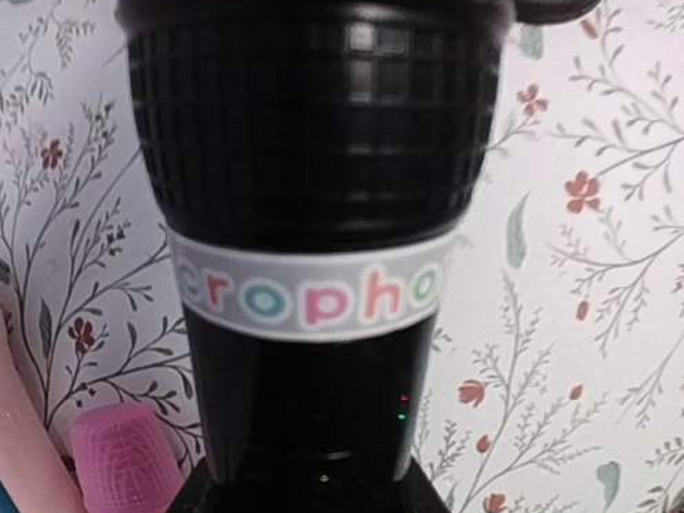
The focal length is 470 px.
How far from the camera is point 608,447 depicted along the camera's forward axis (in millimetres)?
186

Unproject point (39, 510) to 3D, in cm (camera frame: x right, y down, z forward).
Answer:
(-13.6, 12.0, 16.3)

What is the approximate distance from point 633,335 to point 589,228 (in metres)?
0.05

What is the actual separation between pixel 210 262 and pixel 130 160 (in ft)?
0.58

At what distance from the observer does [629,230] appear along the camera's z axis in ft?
0.61

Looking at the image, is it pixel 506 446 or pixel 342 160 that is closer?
pixel 342 160

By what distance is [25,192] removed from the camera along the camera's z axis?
0.20 meters

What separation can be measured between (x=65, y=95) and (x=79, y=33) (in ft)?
0.12

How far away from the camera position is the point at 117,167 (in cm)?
19.7

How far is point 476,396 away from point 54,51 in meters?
0.27

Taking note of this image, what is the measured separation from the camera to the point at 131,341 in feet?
0.64

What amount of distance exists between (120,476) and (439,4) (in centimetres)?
19.3

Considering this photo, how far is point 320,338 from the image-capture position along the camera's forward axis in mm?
46

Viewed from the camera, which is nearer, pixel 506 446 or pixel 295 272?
pixel 295 272

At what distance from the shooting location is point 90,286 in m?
0.20

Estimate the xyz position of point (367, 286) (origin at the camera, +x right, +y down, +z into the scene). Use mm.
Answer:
(2, 3, 45)

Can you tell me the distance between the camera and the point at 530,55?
0.19 meters

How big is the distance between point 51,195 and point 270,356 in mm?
206

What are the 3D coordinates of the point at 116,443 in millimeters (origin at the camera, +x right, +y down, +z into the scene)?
(-90, 77, 166)

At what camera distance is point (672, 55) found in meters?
0.19
